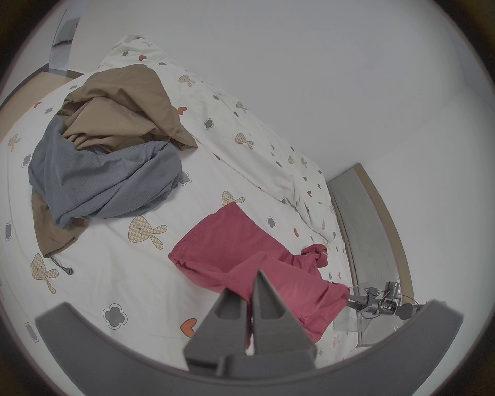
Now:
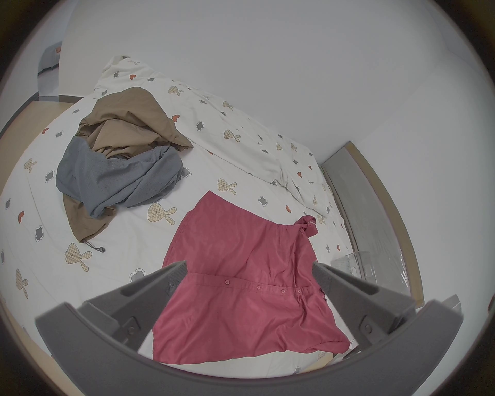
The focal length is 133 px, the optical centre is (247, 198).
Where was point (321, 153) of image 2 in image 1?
[329, 171]
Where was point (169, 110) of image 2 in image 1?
[175, 100]
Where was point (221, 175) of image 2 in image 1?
[227, 186]
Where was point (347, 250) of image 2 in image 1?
[347, 278]
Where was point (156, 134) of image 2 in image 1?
[152, 124]
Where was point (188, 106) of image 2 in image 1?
[198, 100]
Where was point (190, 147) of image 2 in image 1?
[194, 147]
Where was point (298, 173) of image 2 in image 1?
[308, 192]
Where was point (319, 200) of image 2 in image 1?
[327, 225]
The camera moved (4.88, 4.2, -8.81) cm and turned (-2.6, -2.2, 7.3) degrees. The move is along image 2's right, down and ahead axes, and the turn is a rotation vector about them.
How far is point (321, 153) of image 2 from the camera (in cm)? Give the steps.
In image 1: (329, 171)
Lens distortion: too large to triangulate
Depth by eye ≈ 122.4 cm
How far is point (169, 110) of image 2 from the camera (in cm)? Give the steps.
In image 1: (175, 100)
Lens distortion: too large to triangulate
Depth by eye ≈ 52.2 cm
